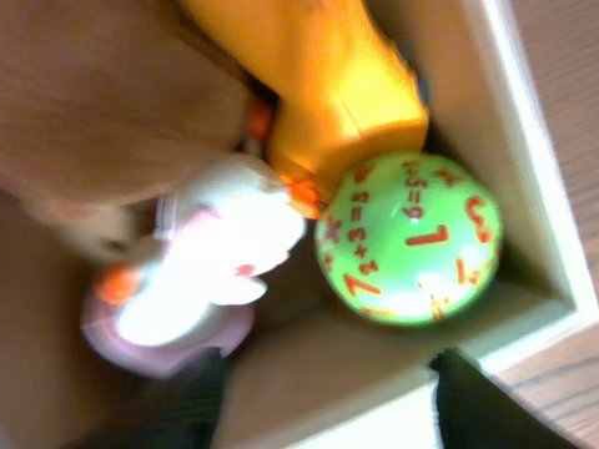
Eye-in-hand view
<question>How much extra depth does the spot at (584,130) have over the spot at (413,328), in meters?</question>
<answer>~0.071m.</answer>
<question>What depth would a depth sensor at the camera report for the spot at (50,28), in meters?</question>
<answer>~0.117m.</answer>
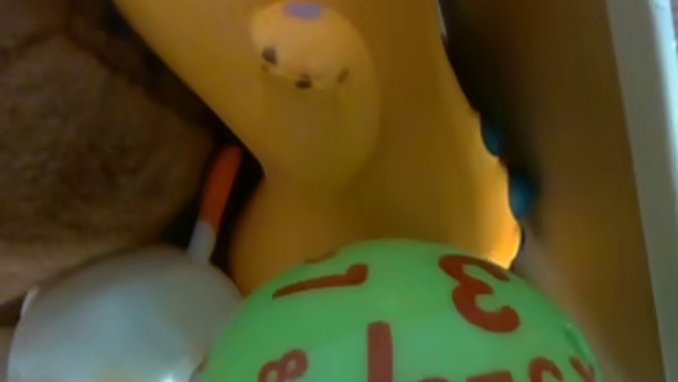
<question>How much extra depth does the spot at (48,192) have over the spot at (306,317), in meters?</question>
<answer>~0.030m.</answer>
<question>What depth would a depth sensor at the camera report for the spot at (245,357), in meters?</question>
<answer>~0.074m.</answer>
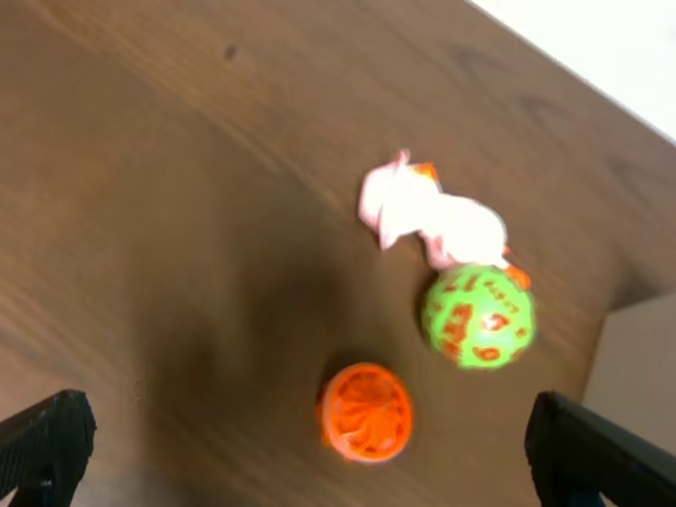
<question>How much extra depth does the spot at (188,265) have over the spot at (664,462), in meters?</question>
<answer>~0.203m.</answer>
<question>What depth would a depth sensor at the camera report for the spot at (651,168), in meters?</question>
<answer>~0.508m.</answer>
